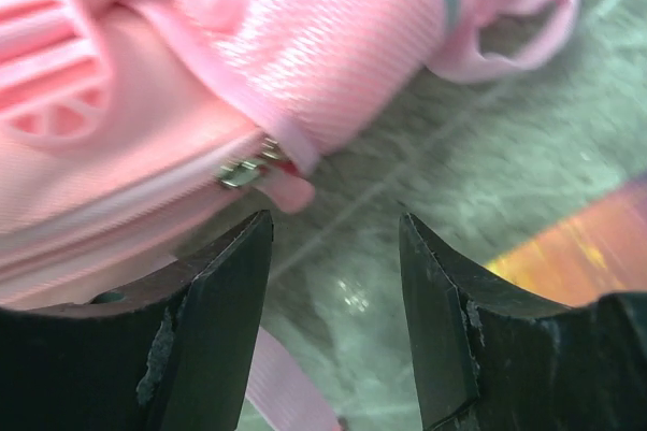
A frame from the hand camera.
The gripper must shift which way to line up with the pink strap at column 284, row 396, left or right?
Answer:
Left
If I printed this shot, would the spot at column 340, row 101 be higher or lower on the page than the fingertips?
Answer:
Higher
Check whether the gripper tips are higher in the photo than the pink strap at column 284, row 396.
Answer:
Yes
